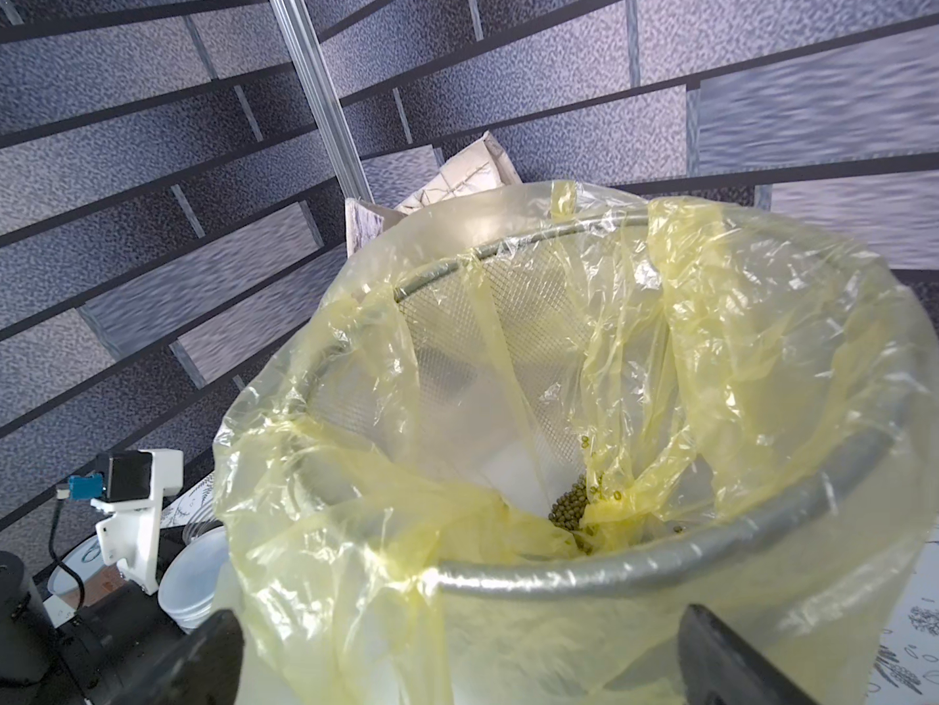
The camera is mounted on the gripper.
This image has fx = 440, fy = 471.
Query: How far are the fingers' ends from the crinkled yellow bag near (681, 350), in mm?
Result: Around 201 mm to the crinkled yellow bag near (681, 350).
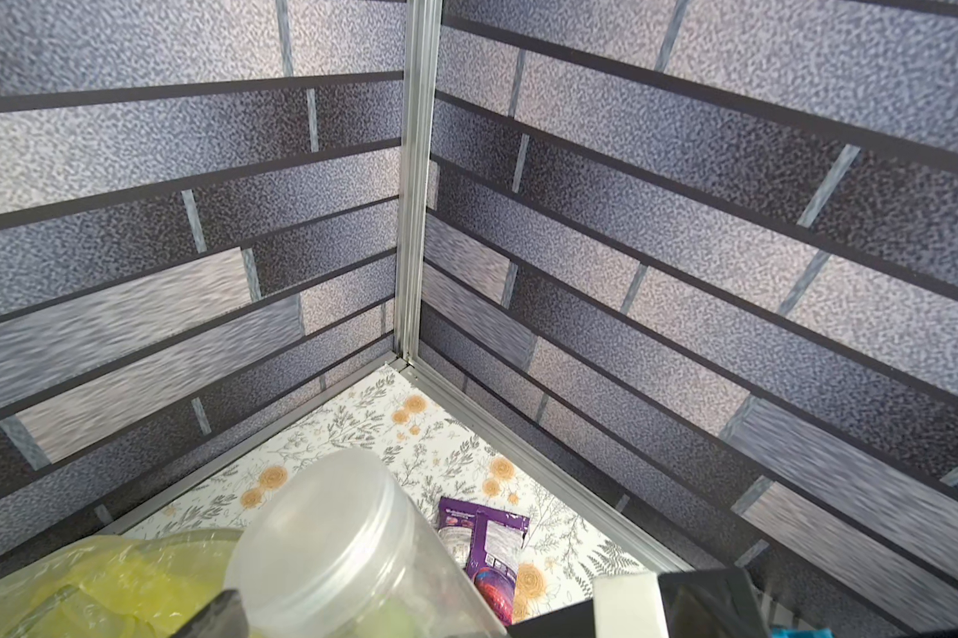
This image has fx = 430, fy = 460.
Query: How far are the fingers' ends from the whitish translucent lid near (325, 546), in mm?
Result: Around 40 mm to the whitish translucent lid near (325, 546).
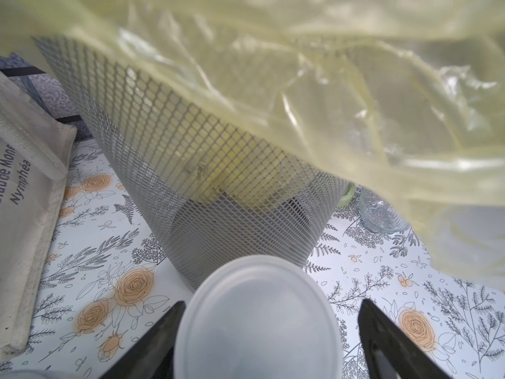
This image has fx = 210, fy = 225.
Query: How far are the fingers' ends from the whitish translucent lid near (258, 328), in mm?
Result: Around 18 mm to the whitish translucent lid near (258, 328).
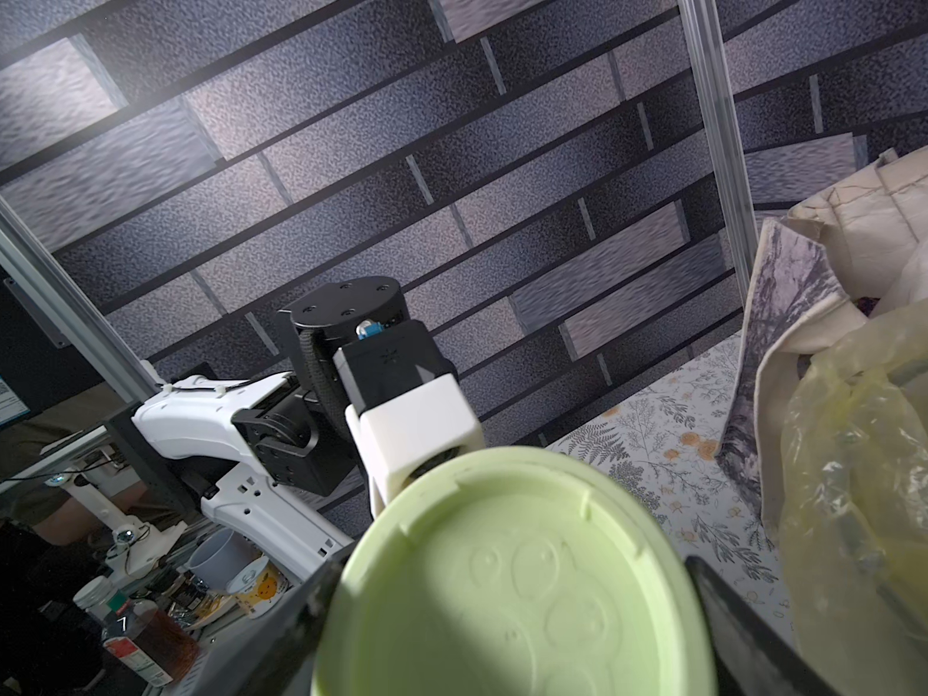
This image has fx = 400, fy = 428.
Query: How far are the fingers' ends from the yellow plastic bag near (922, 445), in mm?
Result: Around 216 mm to the yellow plastic bag near (922, 445).
